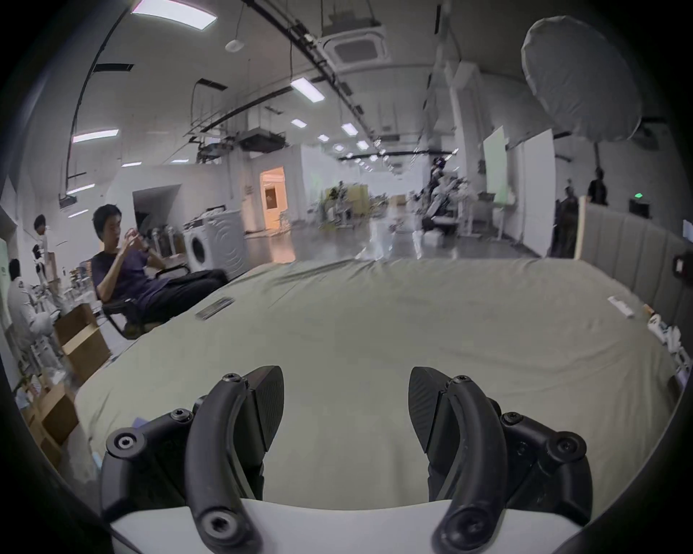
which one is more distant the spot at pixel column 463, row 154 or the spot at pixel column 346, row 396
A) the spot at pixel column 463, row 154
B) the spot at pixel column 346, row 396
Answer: A)
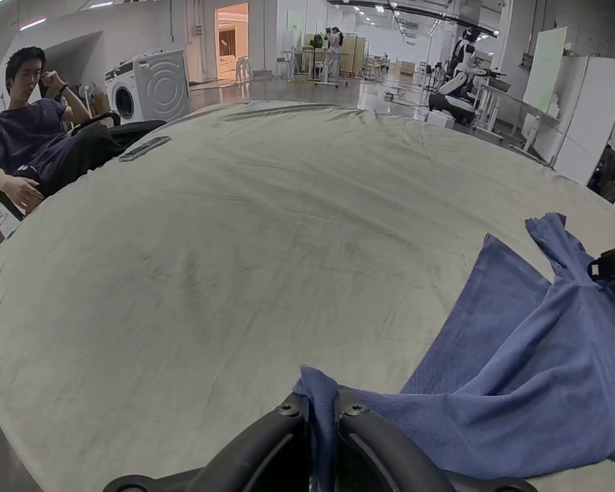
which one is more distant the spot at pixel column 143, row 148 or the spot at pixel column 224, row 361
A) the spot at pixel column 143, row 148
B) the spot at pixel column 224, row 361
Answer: A)
